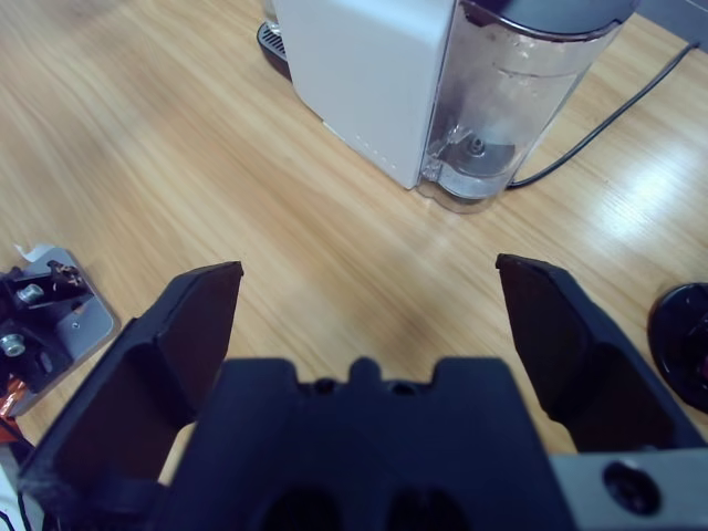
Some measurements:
Quick one: depth of the surface at <268, 193>, in cm? A rough figure will do. Answer in JSON.
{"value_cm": 32}
Of the surface at <285, 447> and the surface at <417, 71>, which lies nearer to the camera? Answer in JSON.
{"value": "surface at <285, 447>"}
what depth is the surface at <14, 318> at
Answer in cm. A rough figure will do. Answer in JSON.
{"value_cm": 24}
Distance of the surface at <644, 165> from the lens, in cm? A rough figure will do. Answer in JSON.
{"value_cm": 33}
Let me check the distance from the surface at <417, 71> to the surface at <285, 447>. Answer in cm. A rough figure will do. Answer in JSON.
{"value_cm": 23}
